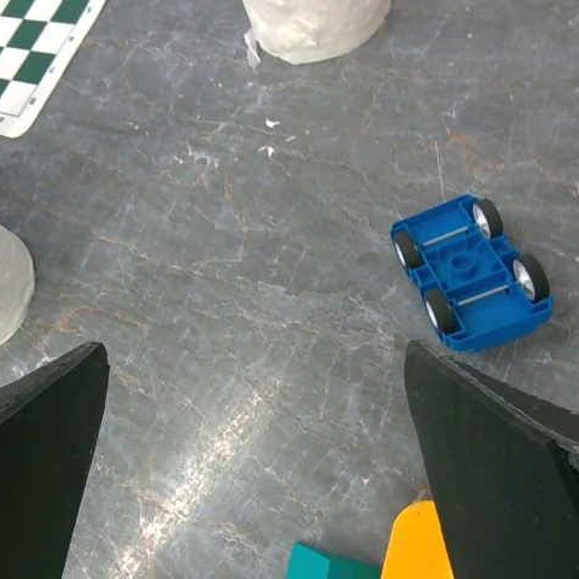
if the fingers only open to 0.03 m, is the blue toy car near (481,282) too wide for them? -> yes
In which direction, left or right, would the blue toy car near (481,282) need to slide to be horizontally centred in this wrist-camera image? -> left
